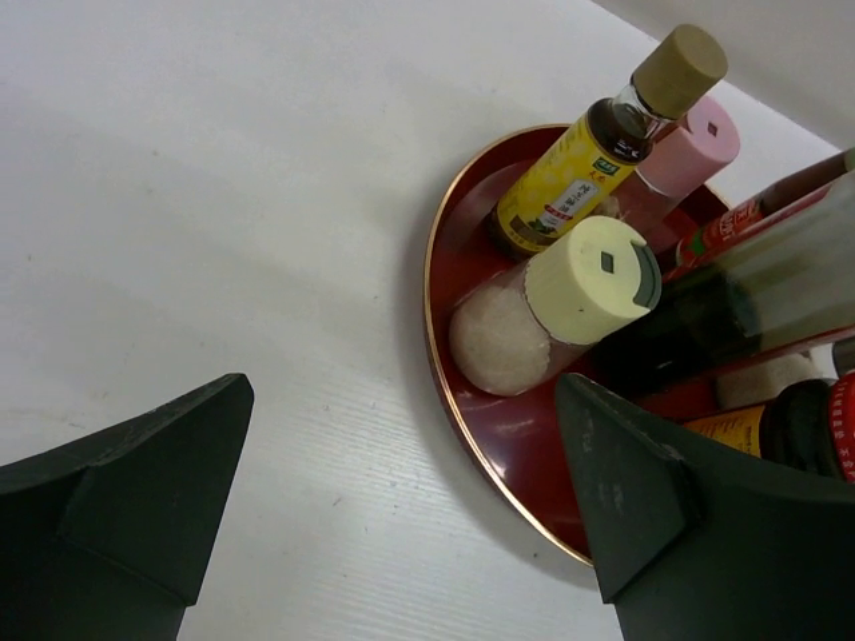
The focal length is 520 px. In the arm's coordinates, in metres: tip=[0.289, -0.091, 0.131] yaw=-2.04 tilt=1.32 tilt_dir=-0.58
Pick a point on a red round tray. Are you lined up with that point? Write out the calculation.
Red round tray: at (512, 440)
Spot straight below the gripper: (313, 455)
Offset right in the picture ≈ 0.108 m
Offset up in the picture ≈ 0.013 m
Picture right, in the arm's axes = (cos(yaw), sin(yaw)) = (cos(-2.04), sin(-2.04)) = (-0.452, -0.892)
Picture up, in the arm's axes = (-sin(yaw), cos(yaw)) = (0.892, -0.452)
Move = offset right × picture right + offset up × picture up = 0.108 × (-0.452, -0.892) + 0.013 × (0.892, -0.452) = (-0.037, -0.102) m
Goal = tip + move = (0.289, -0.091) + (-0.037, -0.102) = (0.252, -0.193) m
Distance to move = √((-0.037)² + (-0.102)²) = 0.109 m
Lined up (within 0.02 m)? 0.109 ≥ 0.02, so no
